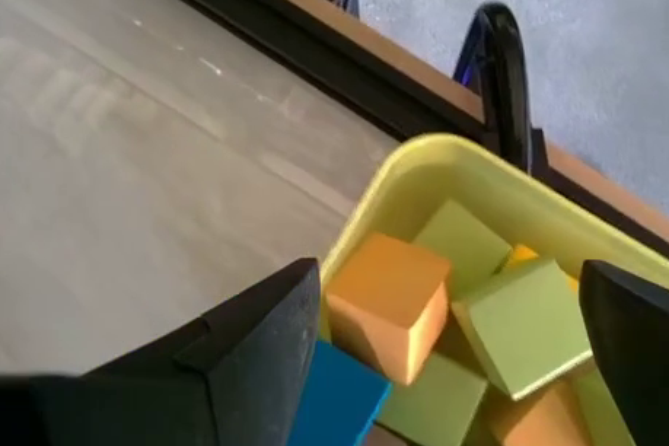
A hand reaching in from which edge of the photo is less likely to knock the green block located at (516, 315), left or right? left
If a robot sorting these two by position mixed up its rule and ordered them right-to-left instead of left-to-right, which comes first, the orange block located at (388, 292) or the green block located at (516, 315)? the green block
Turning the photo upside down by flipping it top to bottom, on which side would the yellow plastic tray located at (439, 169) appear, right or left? right
